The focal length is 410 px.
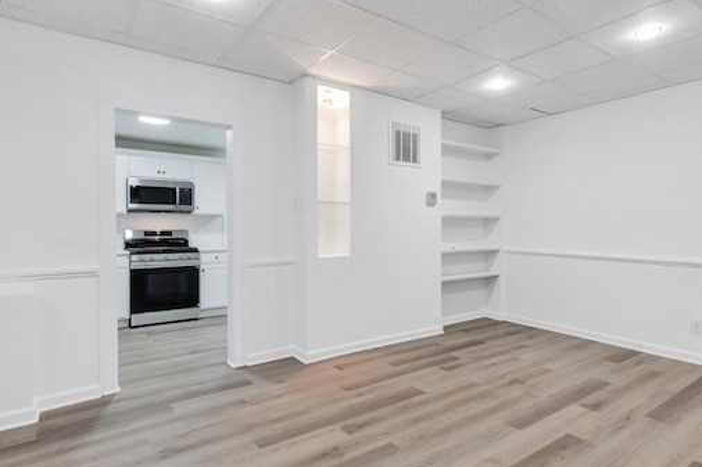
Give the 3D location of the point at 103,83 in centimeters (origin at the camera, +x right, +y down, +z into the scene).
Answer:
(-187, -114, 324)

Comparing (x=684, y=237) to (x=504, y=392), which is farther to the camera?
(x=684, y=237)

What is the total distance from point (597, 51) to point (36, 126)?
4.28 m

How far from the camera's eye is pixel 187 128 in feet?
18.5

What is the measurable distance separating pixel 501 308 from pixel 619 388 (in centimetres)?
246

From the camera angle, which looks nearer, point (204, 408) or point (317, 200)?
point (204, 408)

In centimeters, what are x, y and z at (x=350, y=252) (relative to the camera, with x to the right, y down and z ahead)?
(1, 20, 417)

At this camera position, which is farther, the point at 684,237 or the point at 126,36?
the point at 684,237

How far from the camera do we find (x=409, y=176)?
458 cm

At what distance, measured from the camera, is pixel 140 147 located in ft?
21.2

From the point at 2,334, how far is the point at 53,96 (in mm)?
1670

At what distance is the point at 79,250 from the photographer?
3.16m

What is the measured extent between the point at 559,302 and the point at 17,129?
5.48 meters

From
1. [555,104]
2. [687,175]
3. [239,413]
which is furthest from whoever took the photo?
[555,104]

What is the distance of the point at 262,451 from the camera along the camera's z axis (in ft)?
7.75

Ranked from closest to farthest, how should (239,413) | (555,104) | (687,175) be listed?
(239,413) → (687,175) → (555,104)

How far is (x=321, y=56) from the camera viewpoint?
3.41 m

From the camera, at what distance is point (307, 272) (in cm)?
390

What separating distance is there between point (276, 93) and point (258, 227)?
1321 millimetres

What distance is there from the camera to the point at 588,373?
3.45 meters

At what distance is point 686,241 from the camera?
376cm

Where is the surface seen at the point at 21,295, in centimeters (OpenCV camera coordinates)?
(-211, 41, 276)

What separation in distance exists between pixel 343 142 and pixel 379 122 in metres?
0.47
